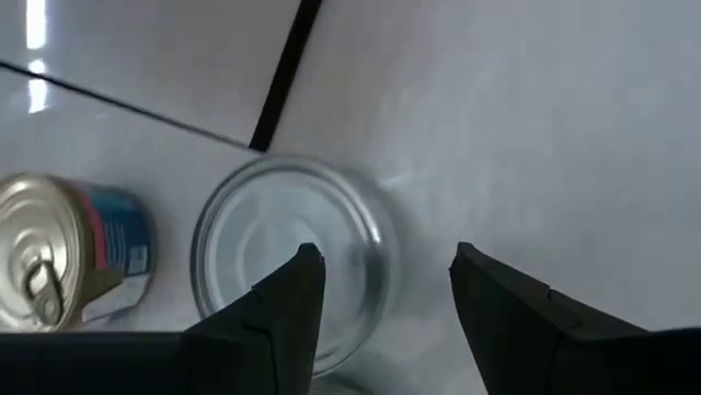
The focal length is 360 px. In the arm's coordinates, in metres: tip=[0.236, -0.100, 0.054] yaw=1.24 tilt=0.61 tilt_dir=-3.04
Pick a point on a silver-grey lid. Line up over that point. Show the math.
Silver-grey lid: at (286, 203)
Going straight down, the gripper lands at: (407, 265)
Offset right in the image ≈ -0.046 m
Offset up in the image ≈ 0.026 m
Image right, in the arm's axes = (cos(yaw), sin(yaw)) = (cos(1.24), sin(1.24)) = (0.325, 0.946)
Image up, in the arm's axes = (-sin(yaw), cos(yaw)) = (-0.946, 0.325)
Move = offset right * image right + offset up * image up = -0.046 * (0.325, 0.946) + 0.026 * (-0.946, 0.325) = (-0.040, -0.035) m
Target = tip + move = (0.236, -0.100) + (-0.040, -0.035) = (0.196, -0.135) m
Length of the move = sqrt((-0.040)^2 + (-0.035)^2) = 0.053 m
Lined up already (within 0.02 m)? 0.053 >= 0.02, so no
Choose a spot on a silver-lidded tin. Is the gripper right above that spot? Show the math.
Silver-lidded tin: at (77, 264)
Going straight down, the gripper lands at: (407, 265)
Offset right in the image ≈ -0.139 m
Offset up in the image ≈ 0.000 m
Image right, in the arm's axes = (cos(yaw), sin(yaw)) = (cos(1.24), sin(1.24)) = (0.325, 0.946)
Image up, in the arm's axes = (-sin(yaw), cos(yaw)) = (-0.946, 0.325)
Move = offset right * image right + offset up * image up = -0.139 * (0.325, 0.946) + 0.000 * (-0.946, 0.325) = (-0.045, -0.131) m
Target = tip + move = (0.236, -0.100) + (-0.045, -0.131) = (0.191, -0.231) m
Length of the move = sqrt((-0.045)^2 + (-0.131)^2) = 0.139 m
Lined up (within 0.02 m)? 0.139 >= 0.02, so no
